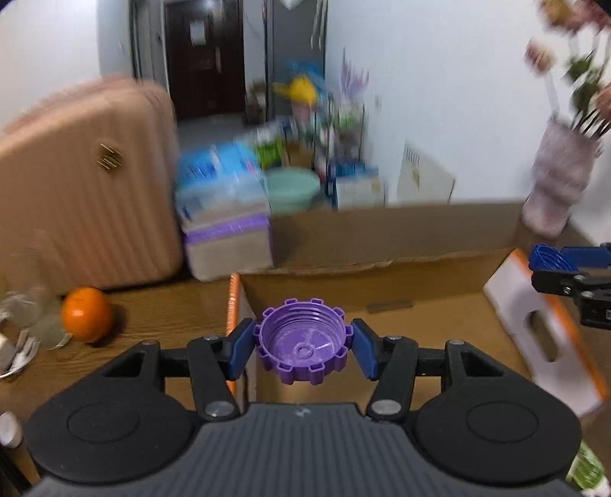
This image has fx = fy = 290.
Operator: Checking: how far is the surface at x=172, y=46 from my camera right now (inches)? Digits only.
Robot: 120.2
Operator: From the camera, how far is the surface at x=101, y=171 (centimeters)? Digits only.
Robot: 21.4
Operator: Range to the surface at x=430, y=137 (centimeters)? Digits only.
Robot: 114.0
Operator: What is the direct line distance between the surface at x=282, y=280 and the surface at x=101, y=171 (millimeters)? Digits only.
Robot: 209
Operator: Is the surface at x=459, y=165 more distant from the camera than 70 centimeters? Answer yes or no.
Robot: Yes.
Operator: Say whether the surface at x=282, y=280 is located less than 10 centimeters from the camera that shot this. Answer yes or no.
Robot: No.
